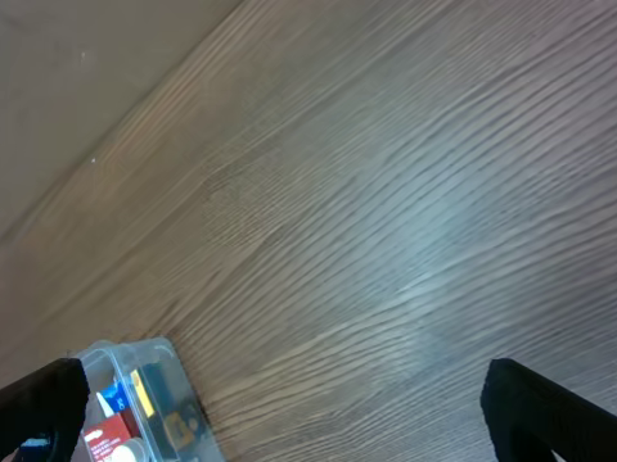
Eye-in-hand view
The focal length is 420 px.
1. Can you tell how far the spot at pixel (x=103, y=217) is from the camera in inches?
22.0 in.
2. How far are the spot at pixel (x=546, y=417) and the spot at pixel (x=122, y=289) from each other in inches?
About 21.7 in, straight-line.
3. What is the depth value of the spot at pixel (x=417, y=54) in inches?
It's roughly 16.2 in from the lens.
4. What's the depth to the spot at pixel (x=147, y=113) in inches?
Somewhere near 21.1 in.
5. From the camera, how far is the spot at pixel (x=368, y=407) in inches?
Around 16.4 in.
